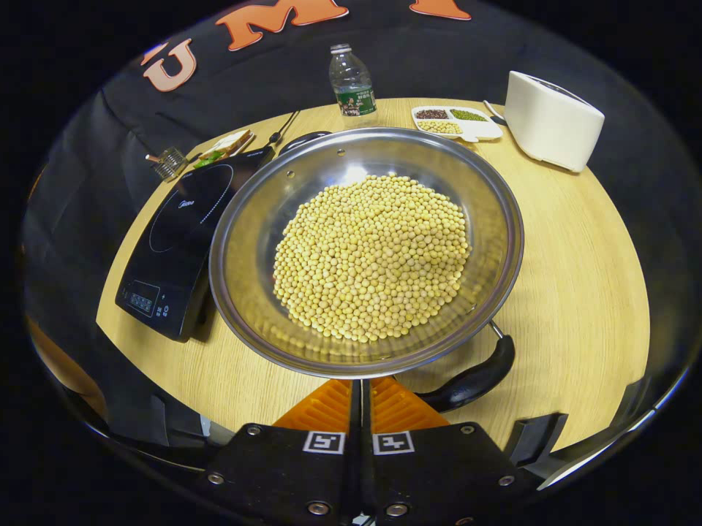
measured depth of point x=458, y=138: 30.6 centimeters
distance from camera to point x=219, y=202: 26.7 centimeters
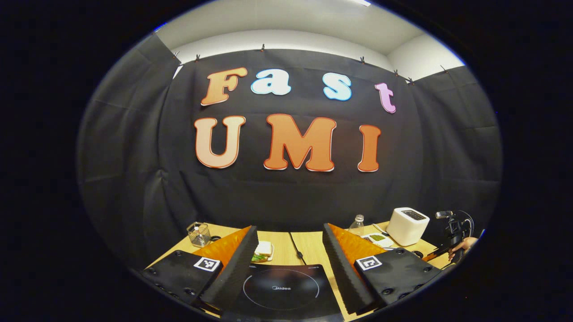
measured depth of point x=311, y=108: 66.9 centimeters
distance from camera to point x=306, y=103: 66.8 centimeters
